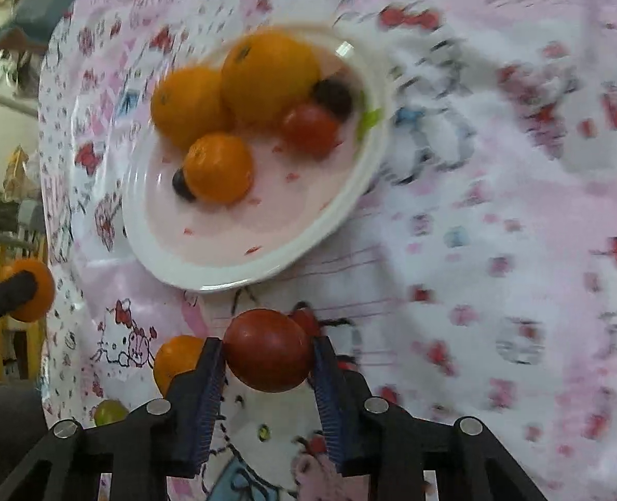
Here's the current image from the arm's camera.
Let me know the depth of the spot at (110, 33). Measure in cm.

32.4

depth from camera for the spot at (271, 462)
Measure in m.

0.141

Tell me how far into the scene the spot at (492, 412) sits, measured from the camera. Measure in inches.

3.9

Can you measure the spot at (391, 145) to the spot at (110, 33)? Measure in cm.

45.5

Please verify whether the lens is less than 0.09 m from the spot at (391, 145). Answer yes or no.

no

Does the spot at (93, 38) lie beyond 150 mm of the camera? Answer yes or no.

yes

